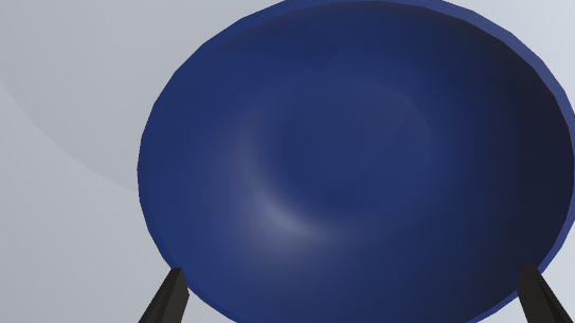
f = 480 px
### Robot, is the bowl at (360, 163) under 20 millimeters from your finger tips? Answer in JSON.
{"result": false}

### Is the closest approach of the TCP's axis to the point at (479, 103) within 31 millimeters? Answer in JSON.
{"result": false}

### The point at (333, 9): nearer than 40 millimeters to the end effector's fingertips? Answer in JSON.
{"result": false}

### Distance the end effector must still advance to come level with the point at (479, 103)? (in millimetres) Answer in JSON.
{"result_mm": 44}

### how far sideways is the point at (502, 70) from the tool tip
(in millimetres) Answer in JSON. Count right as positive.
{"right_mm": 45}

### Along the approach vector, what's the offset from the TCP to the point at (502, 70)? (in millimetres) Answer in JSON.
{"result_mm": 31}

